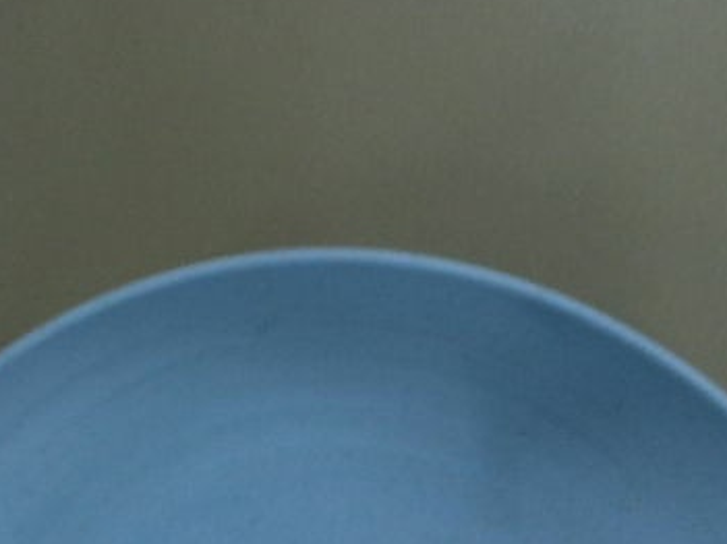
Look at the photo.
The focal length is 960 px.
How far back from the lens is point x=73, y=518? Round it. Close to 21 centimeters.
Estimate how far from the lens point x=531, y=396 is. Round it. About 20 centimeters.
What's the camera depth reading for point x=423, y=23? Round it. About 22 centimeters.
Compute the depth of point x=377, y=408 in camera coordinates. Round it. I'd say 21 centimeters.
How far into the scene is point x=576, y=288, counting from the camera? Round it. Roughly 22 centimeters.
